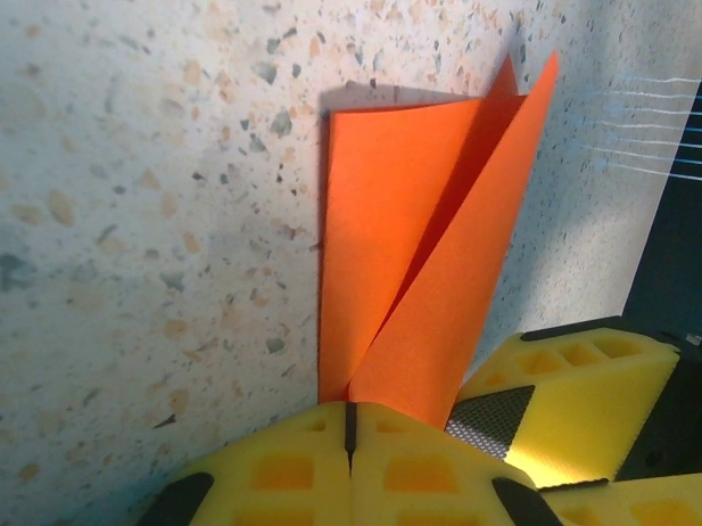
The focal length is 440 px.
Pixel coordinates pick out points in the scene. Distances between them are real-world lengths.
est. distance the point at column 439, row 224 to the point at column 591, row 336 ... 6 cm
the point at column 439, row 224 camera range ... 10 cm
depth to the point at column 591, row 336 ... 13 cm
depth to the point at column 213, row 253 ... 6 cm
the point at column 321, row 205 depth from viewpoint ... 7 cm
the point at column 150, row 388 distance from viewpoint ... 6 cm
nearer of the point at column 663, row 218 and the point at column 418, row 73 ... the point at column 418, row 73
